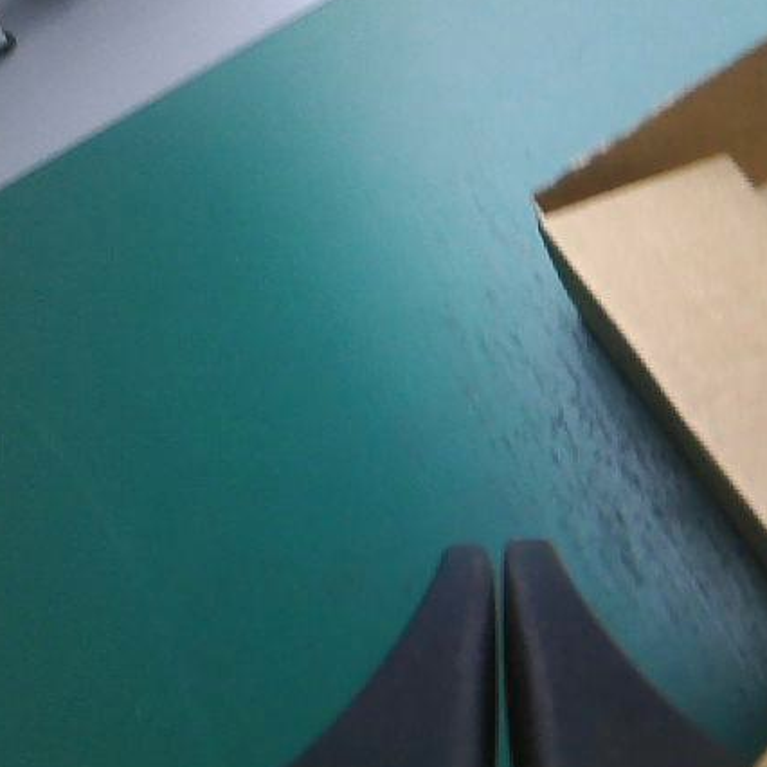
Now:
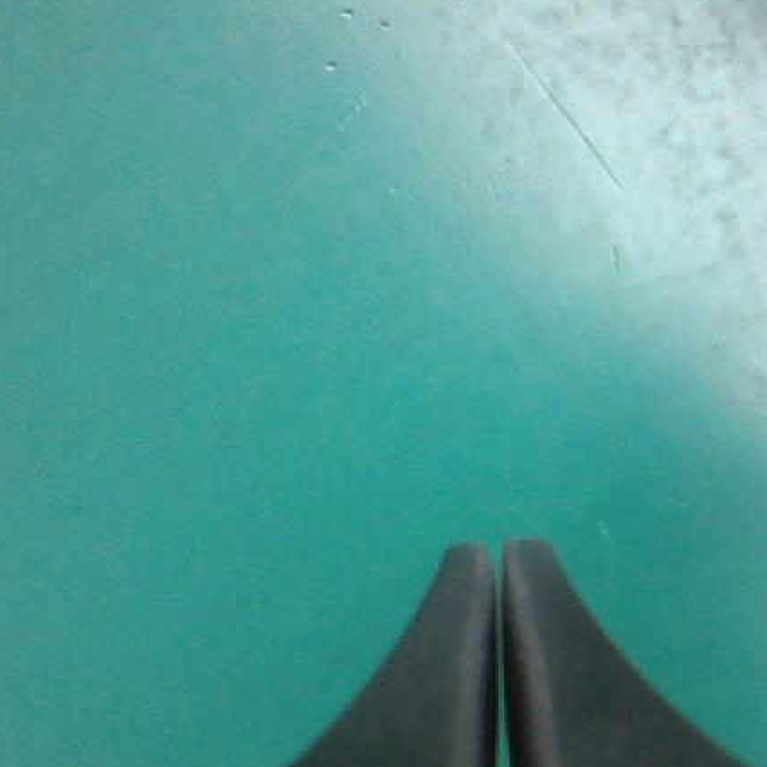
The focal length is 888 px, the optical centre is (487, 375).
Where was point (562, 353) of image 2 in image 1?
out of view
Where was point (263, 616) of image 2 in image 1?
out of view
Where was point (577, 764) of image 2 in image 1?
on the gripper
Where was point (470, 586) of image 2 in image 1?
on the gripper
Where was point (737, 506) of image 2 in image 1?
out of view
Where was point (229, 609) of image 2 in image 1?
out of view
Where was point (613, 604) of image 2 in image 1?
out of view
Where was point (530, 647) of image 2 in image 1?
on the gripper
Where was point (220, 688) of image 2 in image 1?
out of view
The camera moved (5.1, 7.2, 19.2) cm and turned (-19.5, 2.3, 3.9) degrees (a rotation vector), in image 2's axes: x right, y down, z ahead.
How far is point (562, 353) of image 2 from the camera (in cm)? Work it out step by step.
In image 1: out of view, so can't triangulate
Estimated depth ~ 22.1 cm
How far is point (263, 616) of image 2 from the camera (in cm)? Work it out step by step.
In image 1: out of view, so can't triangulate
Estimated depth ~ 24.3 cm
